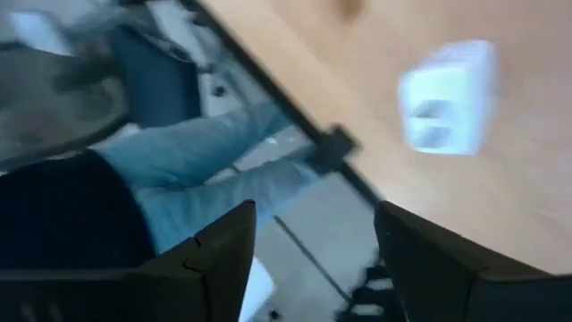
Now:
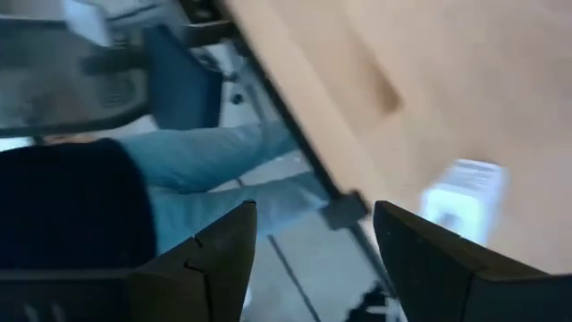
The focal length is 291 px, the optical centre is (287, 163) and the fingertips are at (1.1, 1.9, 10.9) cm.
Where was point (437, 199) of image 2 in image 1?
[419, 93]
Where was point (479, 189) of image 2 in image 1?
[465, 60]
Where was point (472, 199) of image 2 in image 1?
[457, 71]
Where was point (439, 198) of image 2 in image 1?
[420, 88]
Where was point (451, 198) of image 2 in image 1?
[433, 78]
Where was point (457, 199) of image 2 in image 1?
[440, 77]
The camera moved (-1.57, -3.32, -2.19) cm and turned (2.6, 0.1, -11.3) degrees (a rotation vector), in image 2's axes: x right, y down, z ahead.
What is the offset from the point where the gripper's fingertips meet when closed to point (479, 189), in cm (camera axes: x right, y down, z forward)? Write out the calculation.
In image 1: (465, 60)
Lens distortion: small
With the camera's turn undone = (465, 60) rotated by (-2.6, -0.1, 11.3) degrees = (477, 111)
Shift in y = 111 - 189 = -78 px
Pixels from centre = 111 - 163 = -52 px
Depth = (focal length × move down - pixels from centre × move ahead) / shift = (291 × (-3.32) - (-52) × (-2.19)) / (-78) = (-966.12 - 113.88) / (-78) = -1080 / (-78) = 13.8 cm
Right of the camera = (x - centre x) × depth / focal length = (479 - 287) × 13.8 / 291 = 9.1 cm
Down from the camera = (y - centre y) × depth / focal length = (189 - 163) × 13.8 / 291 = 1.2 cm
Offset = (right, down, depth) - fingertips = (9.1, 1.2, 13.8) - (1.1, 1.9, 10.9) = (8.0, -0.7, 2.9) cm
Between the fingers? no
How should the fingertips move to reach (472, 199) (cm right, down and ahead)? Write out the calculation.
In image 1: (457, 71)
Lens distortion: small
With the camera's turn undone = (457, 71) rotated by (-2.6, -0.1, 11.3) degrees = (468, 120)
Shift in y = 120 - 199 = -79 px
Pixels from centre = 120 - 163 = -43 px
Depth = (focal length × move down - pixels from centre × move ahead) / shift = (291 × (-3.32) - (-43) × (-2.19)) / (-79) = (-966.12 - 94.17) / (-79) = -1060.29 / (-79) = 13.4 cm
Right of the camera = (x - centre x) × depth / focal length = (472 - 287) × 13.4 / 291 = 8.5 cm
Down from the camera = (y - centre y) × depth / focal length = (199 - 163) × 13.4 / 291 = 1.7 cm
Offset = (right, down, depth) - fingertips = (8.5, 1.7, 13.4) - (1.1, 1.9, 10.9) = (7.4, -0.2, 2.5) cm
Between the fingers? no
